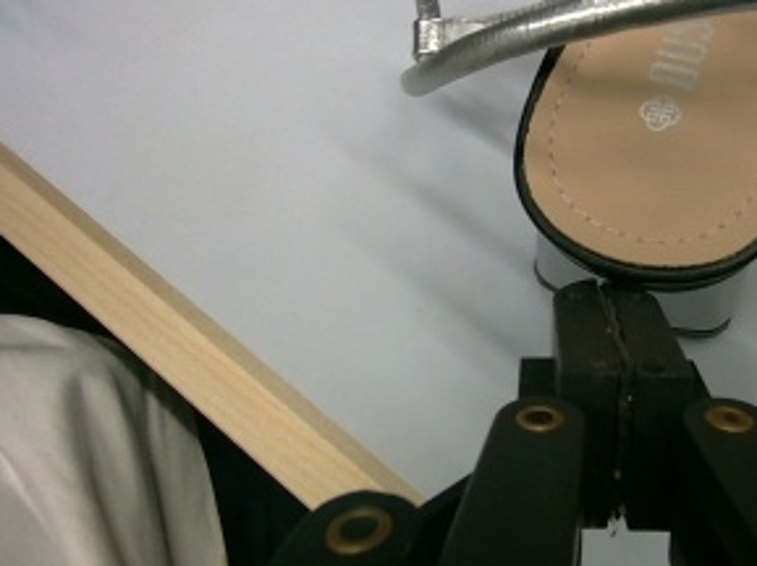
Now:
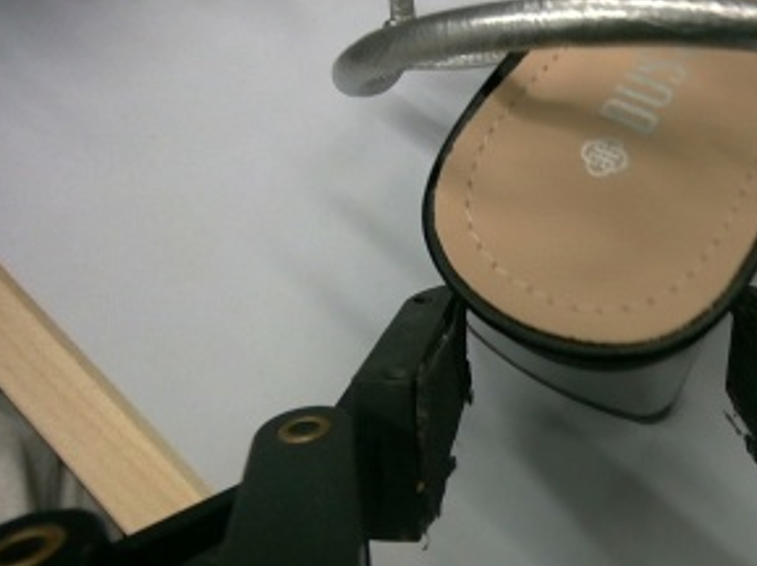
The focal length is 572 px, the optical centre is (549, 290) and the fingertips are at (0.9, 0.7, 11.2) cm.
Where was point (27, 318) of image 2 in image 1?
[108, 259]
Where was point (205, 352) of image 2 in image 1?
[266, 278]
